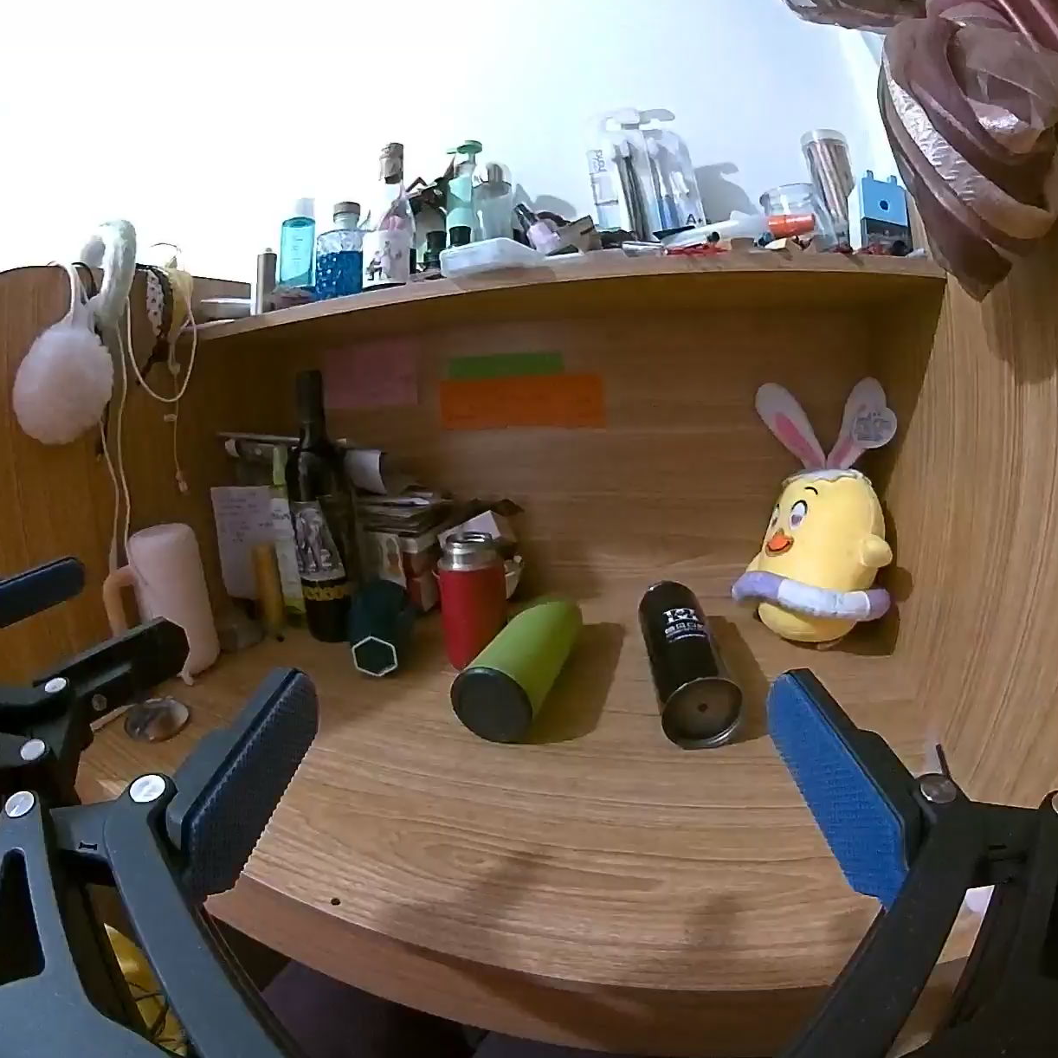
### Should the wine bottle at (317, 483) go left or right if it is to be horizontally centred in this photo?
right

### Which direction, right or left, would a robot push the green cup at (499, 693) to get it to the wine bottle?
left

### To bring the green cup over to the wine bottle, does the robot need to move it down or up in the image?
up

